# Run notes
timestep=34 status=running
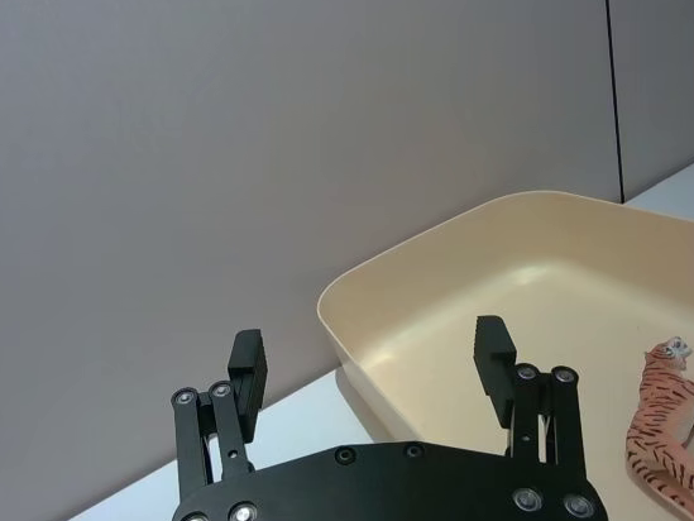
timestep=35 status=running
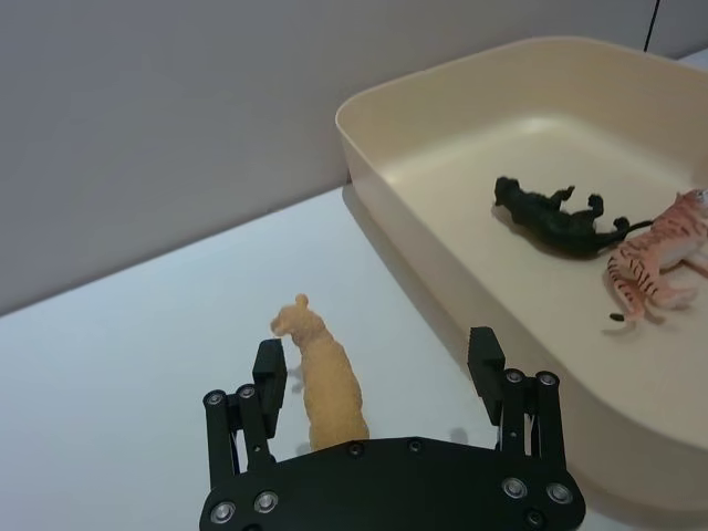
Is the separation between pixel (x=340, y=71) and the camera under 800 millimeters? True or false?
true
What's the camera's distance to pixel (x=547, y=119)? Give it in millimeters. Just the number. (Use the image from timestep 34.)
484
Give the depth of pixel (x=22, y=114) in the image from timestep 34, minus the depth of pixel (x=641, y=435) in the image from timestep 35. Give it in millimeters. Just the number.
128
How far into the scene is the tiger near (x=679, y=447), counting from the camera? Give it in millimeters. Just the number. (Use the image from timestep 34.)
272
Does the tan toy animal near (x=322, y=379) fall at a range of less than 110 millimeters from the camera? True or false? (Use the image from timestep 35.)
false
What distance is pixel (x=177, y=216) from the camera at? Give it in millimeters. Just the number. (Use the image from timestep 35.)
359
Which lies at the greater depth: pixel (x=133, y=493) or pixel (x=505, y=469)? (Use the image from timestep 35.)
pixel (x=133, y=493)
